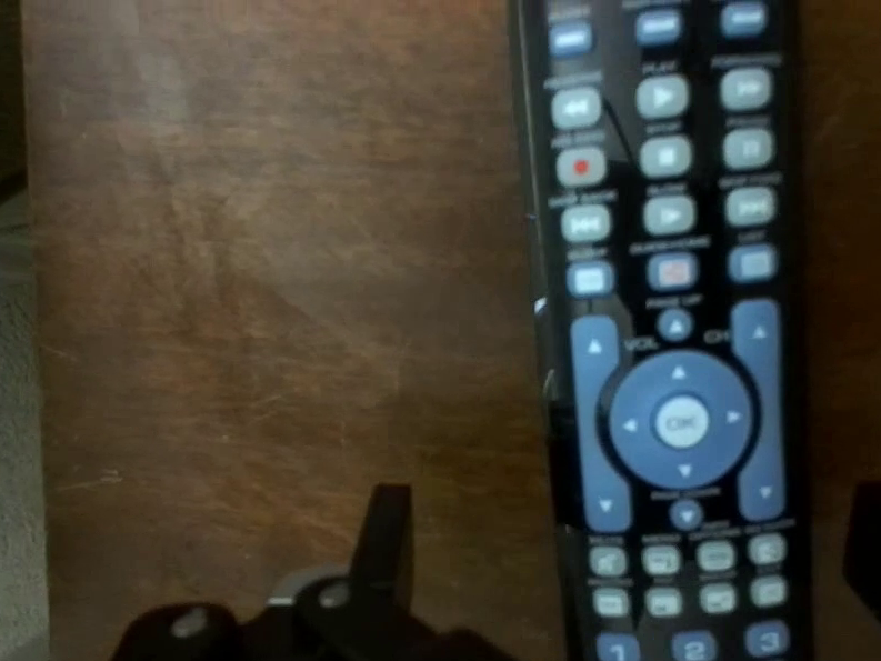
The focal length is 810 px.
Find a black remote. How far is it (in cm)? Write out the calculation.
Position in the image: (657, 114)
Edges: (542, 351), (801, 343)
Size in pixels = sqrt((801 - 542)^2 + (351 - 343)^2) = 259 px
Real size: about 4.7 cm
Distance = focal length * real size / size in pixels = 810 * 4.7 / 259 = 14.7 cm
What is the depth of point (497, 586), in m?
0.189
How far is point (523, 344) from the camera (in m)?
0.177
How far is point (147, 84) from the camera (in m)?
0.171
